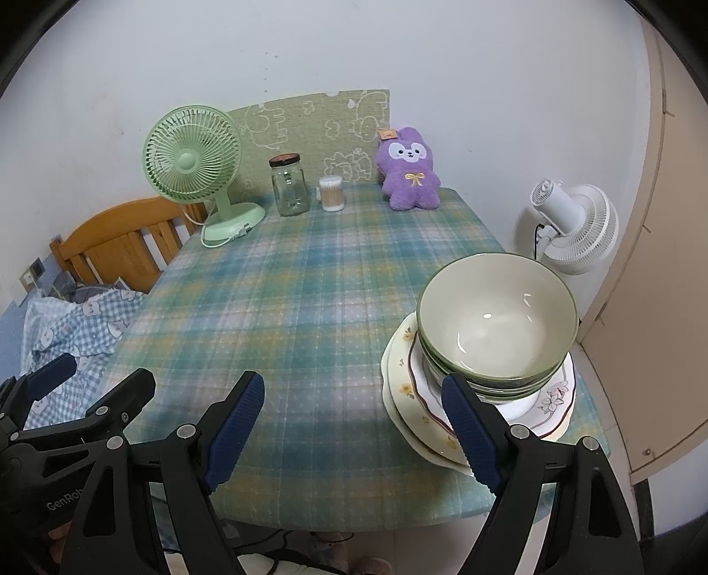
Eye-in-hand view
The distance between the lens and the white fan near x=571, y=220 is 53.1 centimetres.
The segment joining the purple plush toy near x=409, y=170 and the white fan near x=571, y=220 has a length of 46.5 centimetres.
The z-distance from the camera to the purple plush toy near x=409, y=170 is 54.9 centimetres.
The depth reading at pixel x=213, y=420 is 7.6 centimetres.
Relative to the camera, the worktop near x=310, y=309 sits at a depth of 37.7 centimetres.
